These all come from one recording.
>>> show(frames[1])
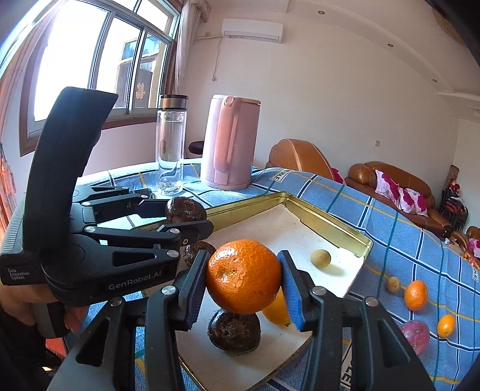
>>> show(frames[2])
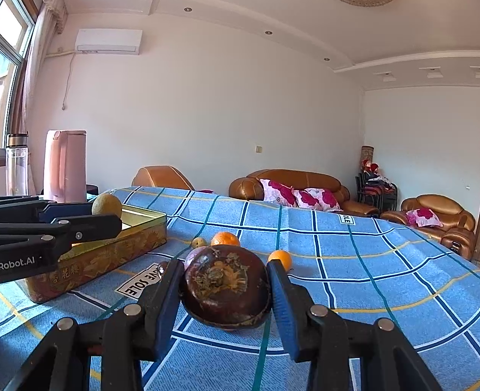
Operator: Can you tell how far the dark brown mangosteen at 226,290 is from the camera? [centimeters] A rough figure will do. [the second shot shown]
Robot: It's roughly 9 cm from the lens.
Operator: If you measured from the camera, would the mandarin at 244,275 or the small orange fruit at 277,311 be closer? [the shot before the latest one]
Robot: It looks like the mandarin is nearer.
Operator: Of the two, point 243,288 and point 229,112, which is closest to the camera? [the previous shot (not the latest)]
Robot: Going with point 243,288.
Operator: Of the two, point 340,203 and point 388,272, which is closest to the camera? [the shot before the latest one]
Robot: The nearer one is point 388,272.
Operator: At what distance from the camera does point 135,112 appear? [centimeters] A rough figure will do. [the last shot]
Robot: 235 cm.
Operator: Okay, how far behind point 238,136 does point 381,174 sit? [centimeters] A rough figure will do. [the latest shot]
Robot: Roughly 83 cm.
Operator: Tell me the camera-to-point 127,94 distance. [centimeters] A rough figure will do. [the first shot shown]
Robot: Close to 123 cm.
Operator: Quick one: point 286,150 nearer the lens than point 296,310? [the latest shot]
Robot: nope
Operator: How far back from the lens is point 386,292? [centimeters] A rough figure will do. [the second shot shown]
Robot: Depth: 26 cm.
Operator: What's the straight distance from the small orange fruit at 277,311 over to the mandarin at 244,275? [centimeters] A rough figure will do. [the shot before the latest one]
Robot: Roughly 8 cm.
